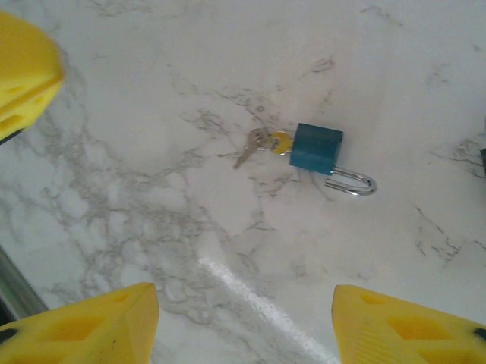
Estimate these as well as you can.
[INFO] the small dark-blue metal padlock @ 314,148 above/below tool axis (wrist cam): up by 23 mm
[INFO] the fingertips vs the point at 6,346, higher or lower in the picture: higher
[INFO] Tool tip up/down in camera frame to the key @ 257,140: up
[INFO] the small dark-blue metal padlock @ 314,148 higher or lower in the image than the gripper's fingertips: higher
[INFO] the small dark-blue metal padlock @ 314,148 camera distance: 160 mm
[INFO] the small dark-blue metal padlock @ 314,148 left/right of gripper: right
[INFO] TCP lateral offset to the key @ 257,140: right by 7 mm
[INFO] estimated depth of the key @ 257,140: 188 mm
